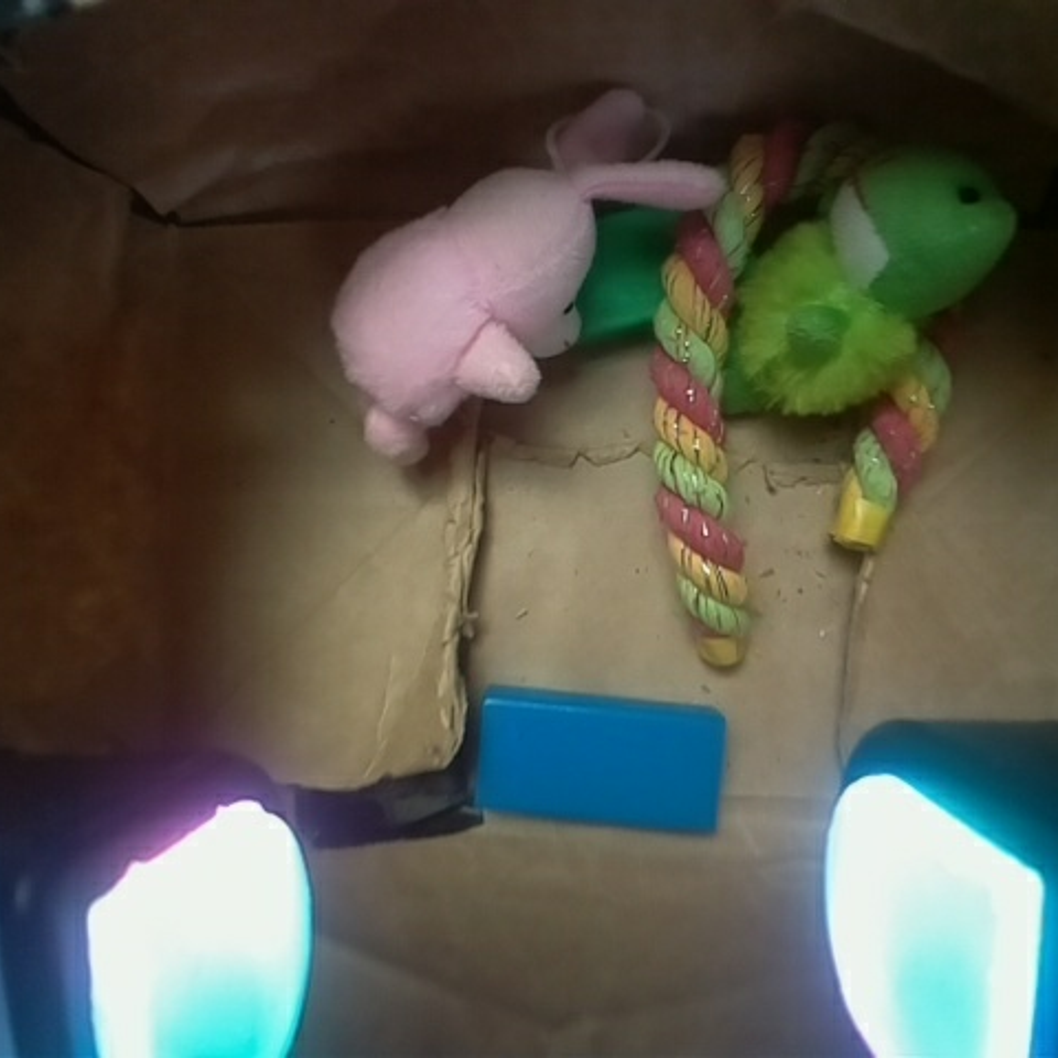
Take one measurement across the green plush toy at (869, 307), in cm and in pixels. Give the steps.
Physical span ~ 4.0 cm
Endpoints: (792, 230), (916, 354)
Span in the image = sqrt((916 - 792)**2 + (354 - 230)**2) = 175 px
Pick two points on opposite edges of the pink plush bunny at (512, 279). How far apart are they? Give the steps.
Physical span ~ 8.8 cm
Endpoints: (353, 383), (694, 163)
Span in the image = sqrt((694 - 353)**2 + (383 - 163)**2) = 406 px
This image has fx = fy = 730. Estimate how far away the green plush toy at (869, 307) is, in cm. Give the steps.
Depth = focal length * physical span / span in the image = 730 * 4.0 / 175 = 16.7 cm
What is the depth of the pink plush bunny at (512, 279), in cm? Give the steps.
Depth = focal length * physical span / span in the image = 730 * 8.8 / 406 = 15.8 cm
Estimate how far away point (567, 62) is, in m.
0.161
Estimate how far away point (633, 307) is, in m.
0.185
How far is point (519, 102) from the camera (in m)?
0.173
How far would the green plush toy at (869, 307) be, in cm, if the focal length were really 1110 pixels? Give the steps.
Depth = focal length * physical span / span in the image = 1110 * 4.0 / 175 = 25.4 cm
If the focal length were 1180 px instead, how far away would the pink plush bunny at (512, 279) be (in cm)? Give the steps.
Depth = focal length * physical span / span in the image = 1180 * 8.8 / 406 = 25.6 cm
